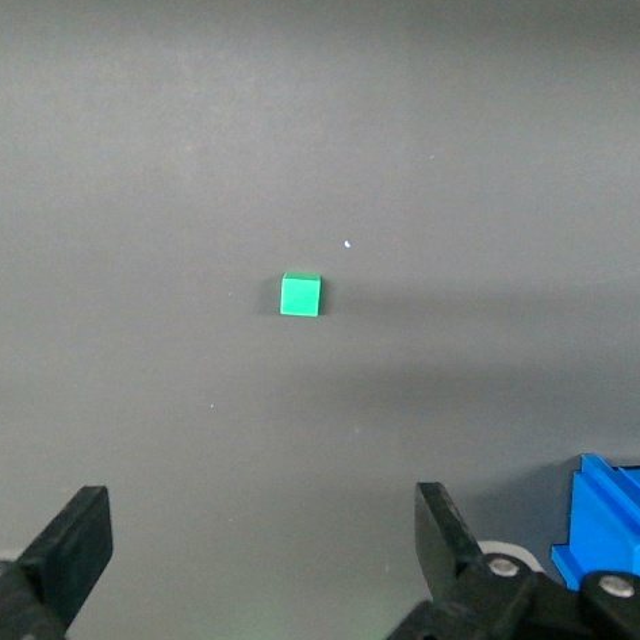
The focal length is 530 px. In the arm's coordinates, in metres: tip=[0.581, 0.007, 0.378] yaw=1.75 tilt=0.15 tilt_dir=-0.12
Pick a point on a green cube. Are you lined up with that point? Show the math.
Green cube: pixel (301, 288)
Going straight down, the gripper lands at: (302, 303)
Error right in the picture ≈ 0.000 m
Error up in the picture ≈ 0.014 m
Picture right, in the arm's axes = (cos(yaw), sin(yaw)) = (cos(1.75), sin(1.75)) = (-0.178, 0.984)
Picture up, in the arm's axes = (-sin(yaw), cos(yaw)) = (-0.984, -0.178)
Move = error right × picture right + error up × picture up = 0.000 × (-0.178, 0.984) + 0.014 × (-0.984, -0.178) = (-0.014, -0.002) m
Target = tip + move = (0.581, 0.007) + (-0.014, -0.002) = (0.567, 0.005) m
Length of the move = √((-0.014)² + (-0.002)²) = 0.014 m
Lined up (within 0.02 m)? 0.014 < 0.02, so yes
